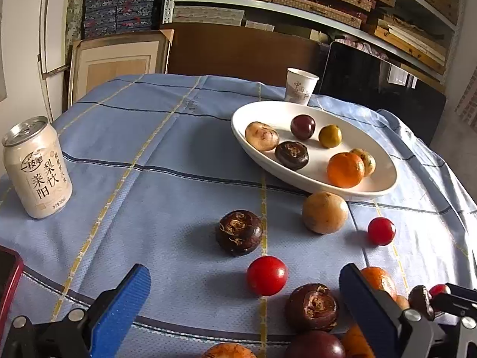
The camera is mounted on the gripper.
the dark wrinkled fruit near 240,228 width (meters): 0.039
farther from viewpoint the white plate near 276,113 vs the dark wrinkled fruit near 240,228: white plate
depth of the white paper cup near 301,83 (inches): 17.4
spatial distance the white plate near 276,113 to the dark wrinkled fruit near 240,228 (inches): 10.7
